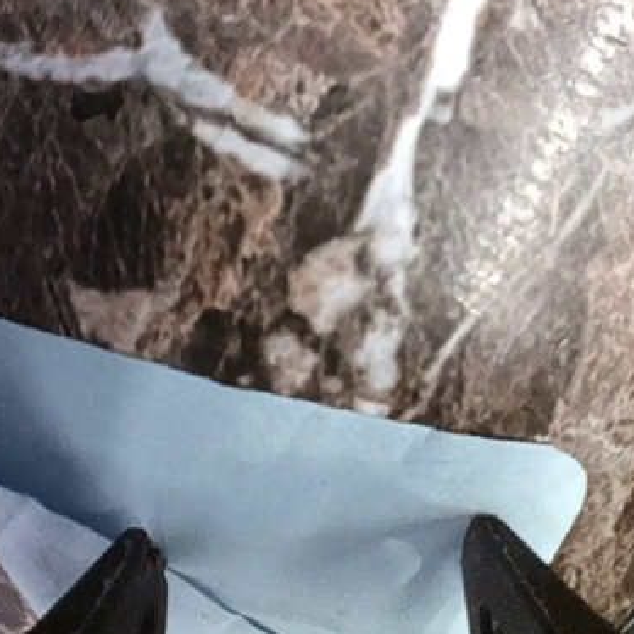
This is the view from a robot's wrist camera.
Does the light blue cloth at (231, 463) lie on the left-hand or right-hand side of the gripper? left
What is the depth gap between the gripper fingertips and the light blue cloth at (231, 463), along the approach direction only? Report lengths in cm. 0.6
Hand frame: the light blue cloth at (231, 463)'s up/down offset from the tool axis? Report lengths in cm. up by 1.7
